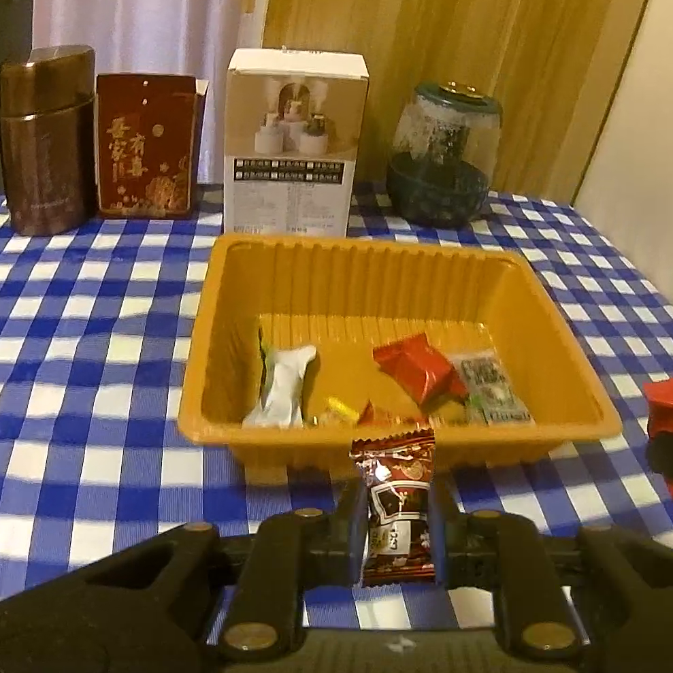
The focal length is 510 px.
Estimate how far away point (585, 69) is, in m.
0.598
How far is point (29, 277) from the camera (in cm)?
38.4
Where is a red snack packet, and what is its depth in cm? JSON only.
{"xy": [412, 362], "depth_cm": 37.3}
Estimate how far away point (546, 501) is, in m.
0.334
